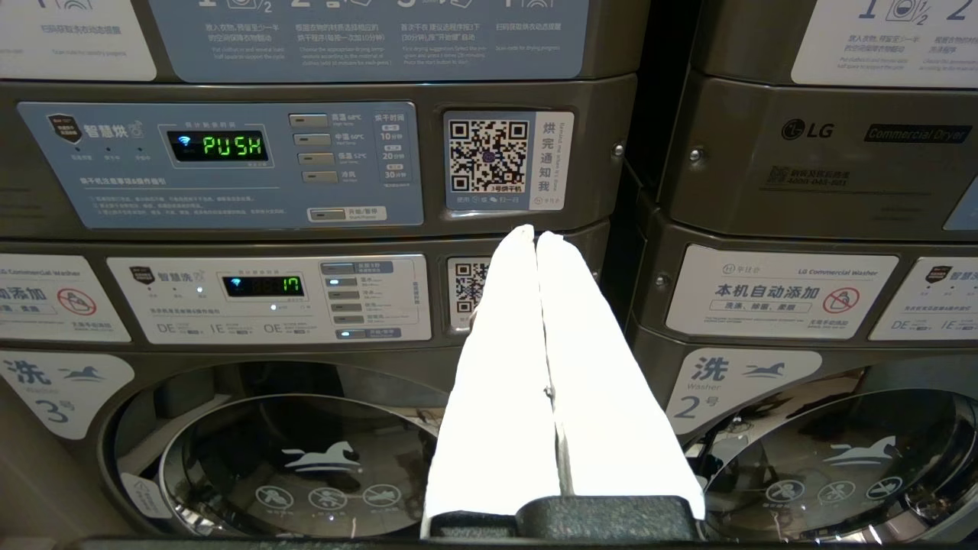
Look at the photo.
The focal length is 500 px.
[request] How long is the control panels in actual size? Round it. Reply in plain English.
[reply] It's about 28 centimetres long.
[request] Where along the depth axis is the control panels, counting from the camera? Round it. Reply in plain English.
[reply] 38 centimetres.
